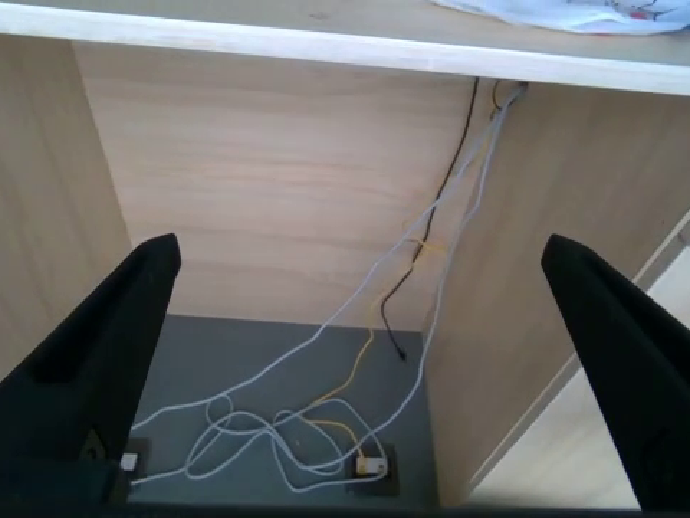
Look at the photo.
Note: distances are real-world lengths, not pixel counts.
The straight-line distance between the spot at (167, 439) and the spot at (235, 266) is 41.2 cm.
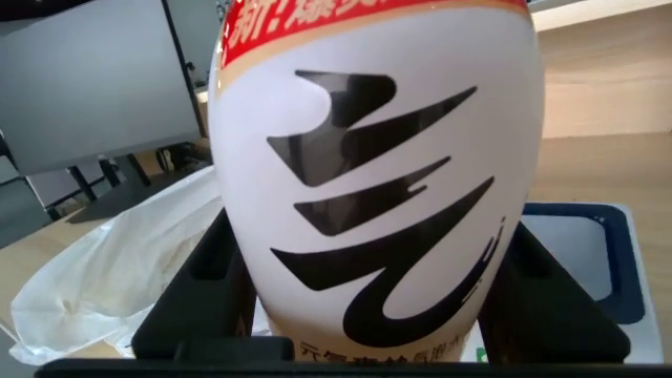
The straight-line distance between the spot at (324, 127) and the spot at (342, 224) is 1.8 cm.
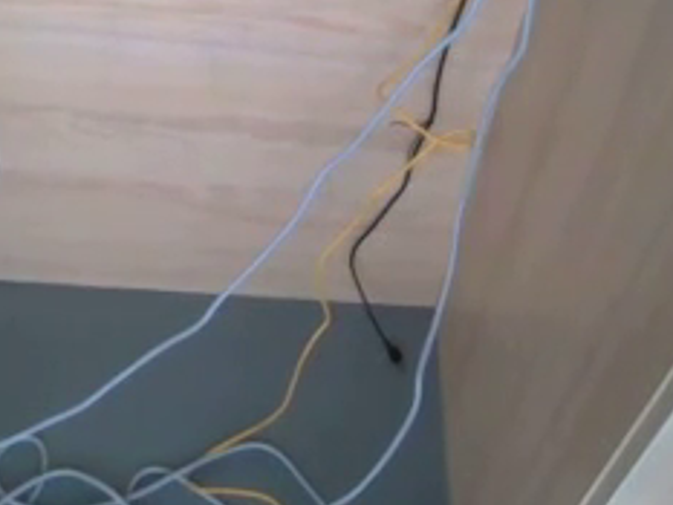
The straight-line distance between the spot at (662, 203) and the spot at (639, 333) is 8.8 cm.
